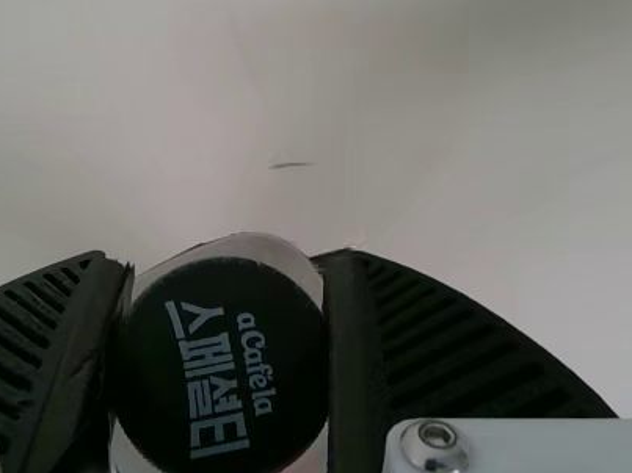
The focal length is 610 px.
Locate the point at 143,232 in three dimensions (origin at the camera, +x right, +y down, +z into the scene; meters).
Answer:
(-0.098, -0.002, 0.342)

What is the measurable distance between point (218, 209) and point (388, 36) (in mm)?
158

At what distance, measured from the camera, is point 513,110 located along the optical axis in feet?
1.31

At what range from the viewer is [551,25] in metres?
0.42

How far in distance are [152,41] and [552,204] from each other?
10.55 inches

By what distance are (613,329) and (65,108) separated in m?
0.35

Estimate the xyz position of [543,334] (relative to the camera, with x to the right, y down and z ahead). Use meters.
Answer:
(0.134, 0.058, 0.375)

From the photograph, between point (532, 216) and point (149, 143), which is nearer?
point (149, 143)

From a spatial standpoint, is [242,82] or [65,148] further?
[242,82]

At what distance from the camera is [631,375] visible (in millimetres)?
381

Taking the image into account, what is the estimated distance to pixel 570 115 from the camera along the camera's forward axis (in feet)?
1.34

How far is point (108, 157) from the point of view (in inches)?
13.62

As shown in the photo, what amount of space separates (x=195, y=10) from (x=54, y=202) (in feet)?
0.48

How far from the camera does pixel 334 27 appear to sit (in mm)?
389

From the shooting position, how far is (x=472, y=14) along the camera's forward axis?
1.341 ft

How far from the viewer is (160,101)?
358 mm

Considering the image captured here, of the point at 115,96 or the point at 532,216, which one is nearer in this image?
the point at 115,96

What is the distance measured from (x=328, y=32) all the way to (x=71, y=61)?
16.0cm

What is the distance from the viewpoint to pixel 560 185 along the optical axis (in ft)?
1.30

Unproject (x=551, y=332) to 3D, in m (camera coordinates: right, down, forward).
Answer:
(0.139, 0.057, 0.377)

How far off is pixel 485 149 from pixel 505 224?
4.9 cm
